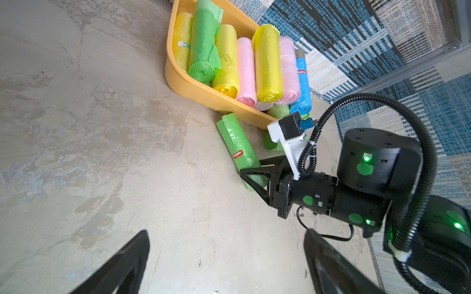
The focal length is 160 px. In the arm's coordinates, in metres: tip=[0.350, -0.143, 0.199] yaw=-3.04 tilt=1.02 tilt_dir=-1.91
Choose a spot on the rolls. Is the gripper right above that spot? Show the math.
Rolls: pixel (268, 64)
Going straight down, the gripper lands at: (155, 225)
Error right in the image ≈ 0.126 m
Error up in the image ≈ 0.251 m
Image right, in the arm's axes = (cos(yaw), sin(yaw)) = (cos(-3.04), sin(-3.04)) = (-0.995, -0.101)
Image up, in the arm's axes = (-sin(yaw), cos(yaw)) = (0.101, -0.995)
Move = error right × image right + error up × image up = 0.126 × (-0.995, -0.101) + 0.251 × (0.101, -0.995) = (-0.100, -0.262) m
Target = tip + move = (0.350, -0.143) + (-0.100, -0.262) = (0.250, -0.405) m
Length of the move = √((-0.100)² + (-0.262)²) = 0.280 m
Lined up (within 0.02 m)? 0.280 ≥ 0.02, so no
